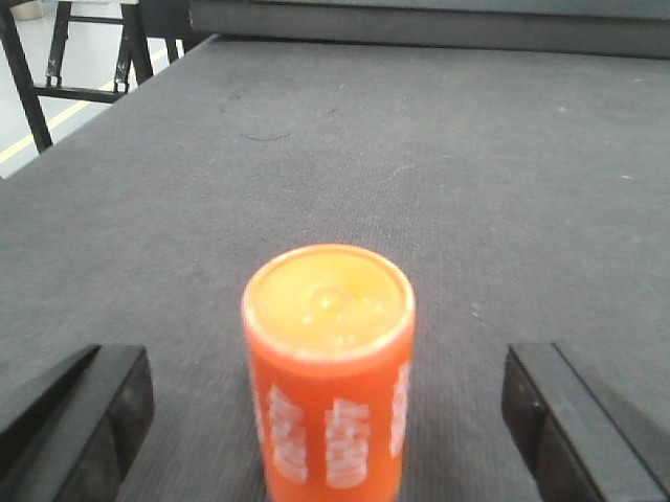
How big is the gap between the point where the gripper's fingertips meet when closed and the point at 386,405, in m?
0.02

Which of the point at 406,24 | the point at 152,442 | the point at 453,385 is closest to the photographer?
the point at 152,442

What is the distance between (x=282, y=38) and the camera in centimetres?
61.2

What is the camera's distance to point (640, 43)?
1.845 ft

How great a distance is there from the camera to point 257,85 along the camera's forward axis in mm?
486

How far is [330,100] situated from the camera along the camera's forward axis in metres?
0.46

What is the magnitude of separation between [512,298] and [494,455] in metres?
0.09

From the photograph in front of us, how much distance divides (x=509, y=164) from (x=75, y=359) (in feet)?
1.04

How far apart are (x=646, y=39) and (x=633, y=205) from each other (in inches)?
13.44

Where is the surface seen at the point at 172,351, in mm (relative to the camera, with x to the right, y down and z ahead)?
(-62, 50, 213)

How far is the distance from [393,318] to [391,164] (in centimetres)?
23.5

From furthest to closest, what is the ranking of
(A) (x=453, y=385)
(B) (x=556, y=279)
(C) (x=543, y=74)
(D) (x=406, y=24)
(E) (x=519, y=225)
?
(D) (x=406, y=24) → (C) (x=543, y=74) → (E) (x=519, y=225) → (B) (x=556, y=279) → (A) (x=453, y=385)

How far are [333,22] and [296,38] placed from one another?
0.05 m

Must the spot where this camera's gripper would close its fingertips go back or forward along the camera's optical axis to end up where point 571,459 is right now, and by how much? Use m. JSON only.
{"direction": "back", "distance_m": 0.027}

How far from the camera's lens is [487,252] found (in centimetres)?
27.8

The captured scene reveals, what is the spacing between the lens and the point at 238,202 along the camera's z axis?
12.42 inches

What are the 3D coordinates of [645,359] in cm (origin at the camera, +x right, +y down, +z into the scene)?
(13.3, 5.5, 21.9)

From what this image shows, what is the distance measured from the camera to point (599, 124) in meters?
0.42

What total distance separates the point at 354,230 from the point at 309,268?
0.526ft

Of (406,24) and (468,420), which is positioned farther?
(406,24)

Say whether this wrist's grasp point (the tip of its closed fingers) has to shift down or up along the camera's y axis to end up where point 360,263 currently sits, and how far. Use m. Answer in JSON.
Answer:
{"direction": "up", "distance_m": 0.021}

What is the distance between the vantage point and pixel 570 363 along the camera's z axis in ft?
0.41

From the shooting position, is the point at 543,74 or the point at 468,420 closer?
the point at 468,420

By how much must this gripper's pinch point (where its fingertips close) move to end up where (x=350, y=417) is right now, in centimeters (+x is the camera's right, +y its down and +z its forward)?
(0.6, 1.7, 0.9)

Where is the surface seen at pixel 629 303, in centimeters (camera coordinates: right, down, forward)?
(14.3, 3.5, 24.7)

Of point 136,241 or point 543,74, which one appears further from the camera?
point 543,74

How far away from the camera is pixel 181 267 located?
0.26 meters
